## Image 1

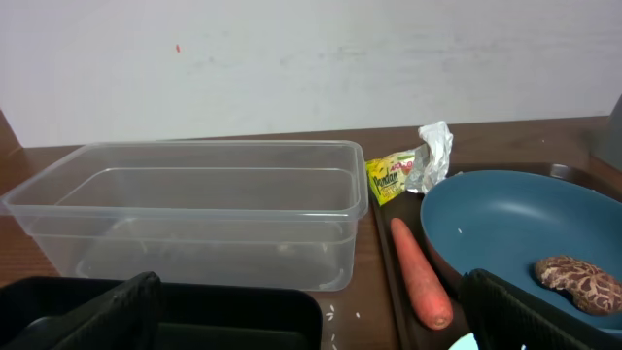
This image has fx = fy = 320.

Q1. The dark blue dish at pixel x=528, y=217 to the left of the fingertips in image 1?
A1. no

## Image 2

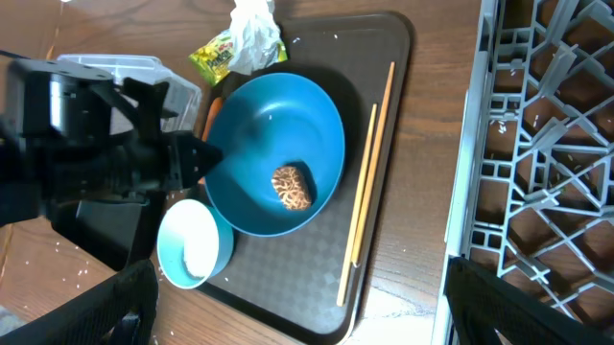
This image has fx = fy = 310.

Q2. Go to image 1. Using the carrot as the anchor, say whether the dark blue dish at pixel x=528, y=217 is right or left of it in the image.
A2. right

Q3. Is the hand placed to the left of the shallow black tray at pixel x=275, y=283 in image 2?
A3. no

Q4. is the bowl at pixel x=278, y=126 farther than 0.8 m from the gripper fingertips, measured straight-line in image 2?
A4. no

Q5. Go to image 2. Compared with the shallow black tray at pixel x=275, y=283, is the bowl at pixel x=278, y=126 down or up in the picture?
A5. up

